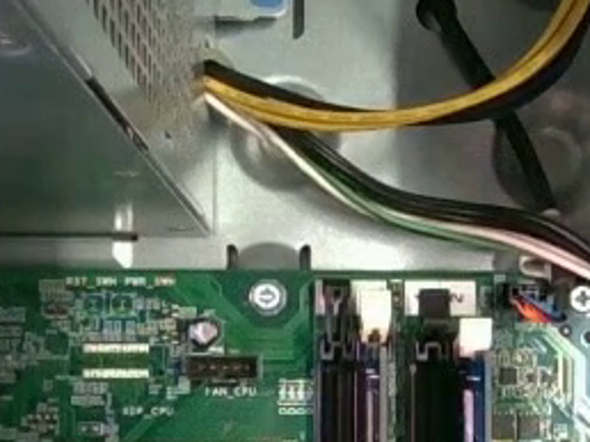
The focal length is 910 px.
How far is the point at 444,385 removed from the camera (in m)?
0.192

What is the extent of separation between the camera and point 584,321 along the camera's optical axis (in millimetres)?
206

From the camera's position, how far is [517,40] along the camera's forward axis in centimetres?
22.7

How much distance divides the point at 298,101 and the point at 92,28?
0.099m

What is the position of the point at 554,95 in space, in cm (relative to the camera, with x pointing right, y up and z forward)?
(6.4, 3.1, 22.5)

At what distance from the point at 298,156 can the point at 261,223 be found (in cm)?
2.5

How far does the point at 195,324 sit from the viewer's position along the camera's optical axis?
201mm

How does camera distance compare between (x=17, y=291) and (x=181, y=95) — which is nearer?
(x=181, y=95)

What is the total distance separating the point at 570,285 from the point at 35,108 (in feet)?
0.445

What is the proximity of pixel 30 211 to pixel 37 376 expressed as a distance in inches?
1.69

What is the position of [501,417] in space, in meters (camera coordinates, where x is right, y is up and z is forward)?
(0.047, -0.045, 0.203)

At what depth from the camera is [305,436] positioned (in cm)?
20.3

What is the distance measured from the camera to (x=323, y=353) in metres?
0.201

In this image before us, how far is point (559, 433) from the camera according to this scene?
0.662ft

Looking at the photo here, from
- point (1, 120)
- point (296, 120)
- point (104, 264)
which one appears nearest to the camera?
point (1, 120)

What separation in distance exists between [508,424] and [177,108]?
0.103 m

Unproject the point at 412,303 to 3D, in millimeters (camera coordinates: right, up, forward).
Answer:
(27, -19, 205)

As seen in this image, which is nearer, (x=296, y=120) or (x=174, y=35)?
(x=174, y=35)

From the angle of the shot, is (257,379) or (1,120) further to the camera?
(257,379)

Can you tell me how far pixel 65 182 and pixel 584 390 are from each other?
0.125m

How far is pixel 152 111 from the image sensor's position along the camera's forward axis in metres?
0.135

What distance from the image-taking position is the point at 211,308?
207 millimetres

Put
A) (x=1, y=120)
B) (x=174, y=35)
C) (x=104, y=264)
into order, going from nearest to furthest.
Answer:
(x=1, y=120) < (x=174, y=35) < (x=104, y=264)
